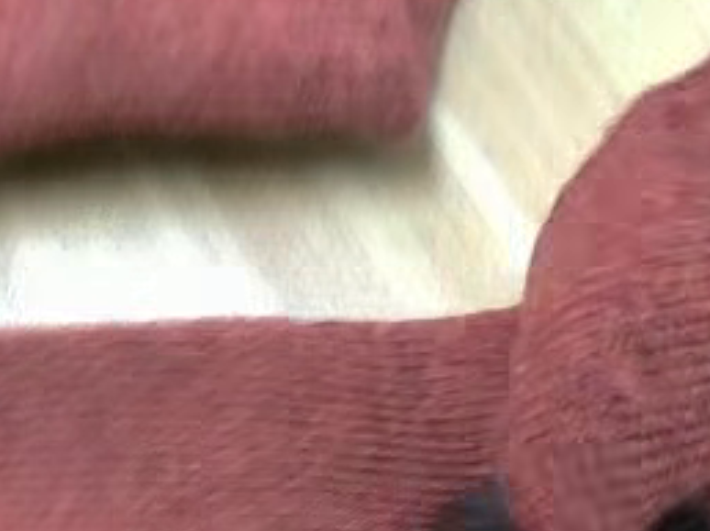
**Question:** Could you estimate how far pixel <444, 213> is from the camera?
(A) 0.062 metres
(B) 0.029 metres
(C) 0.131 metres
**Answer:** C

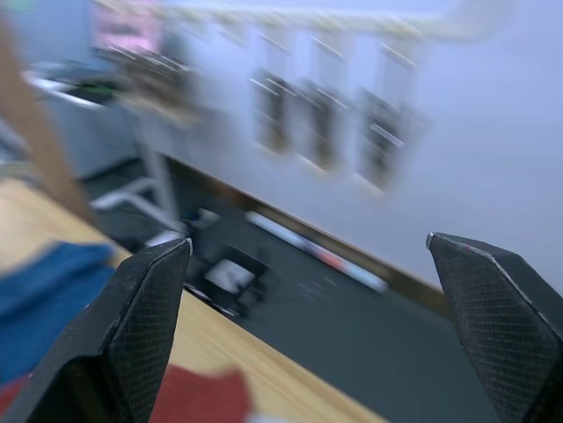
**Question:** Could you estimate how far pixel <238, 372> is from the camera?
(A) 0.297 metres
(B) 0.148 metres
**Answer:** A

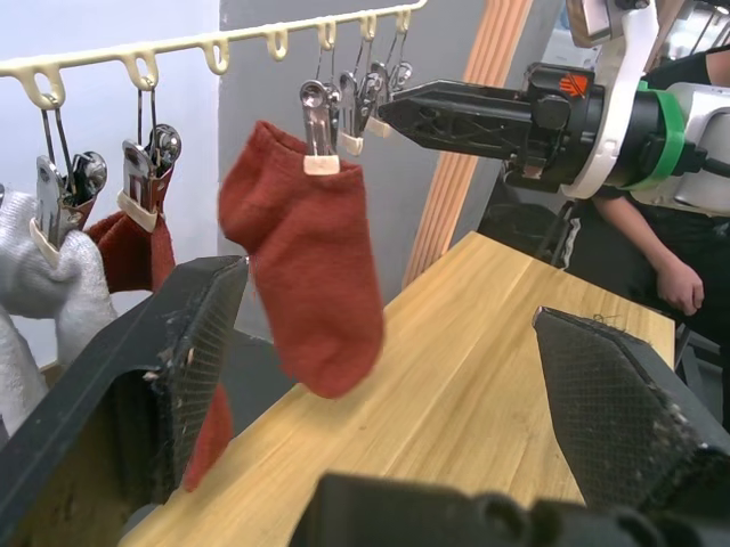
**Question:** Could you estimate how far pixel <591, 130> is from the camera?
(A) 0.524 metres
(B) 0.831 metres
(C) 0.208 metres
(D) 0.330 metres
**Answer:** C

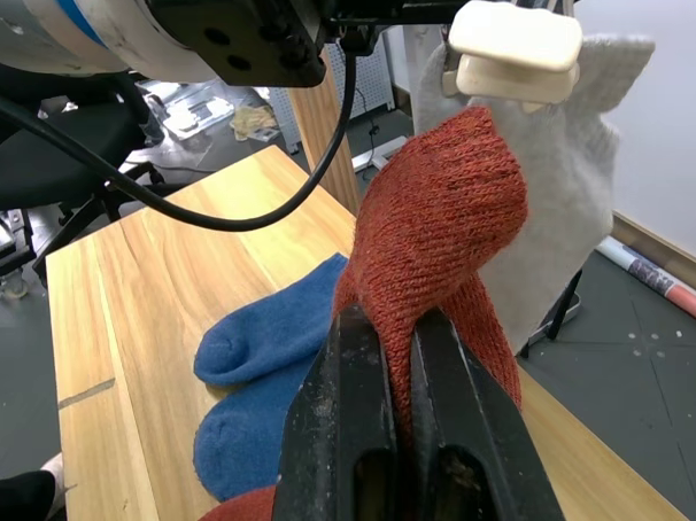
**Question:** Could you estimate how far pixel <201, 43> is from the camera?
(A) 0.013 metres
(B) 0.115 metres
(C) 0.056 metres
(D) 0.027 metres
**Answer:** B

